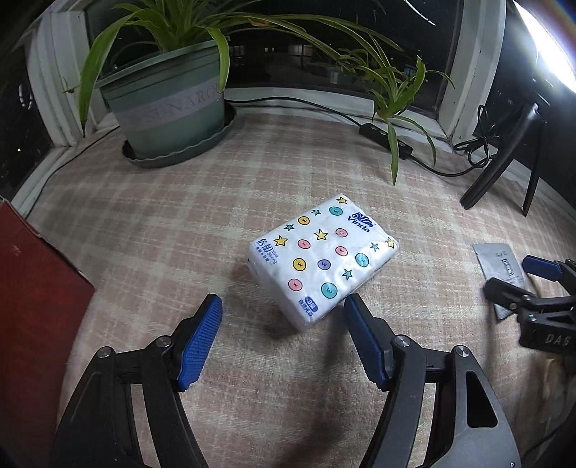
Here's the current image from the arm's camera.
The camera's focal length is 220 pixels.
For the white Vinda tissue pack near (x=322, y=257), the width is 5 centimetres.
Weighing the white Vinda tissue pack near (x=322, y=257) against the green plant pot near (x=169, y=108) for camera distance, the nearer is the white Vinda tissue pack.
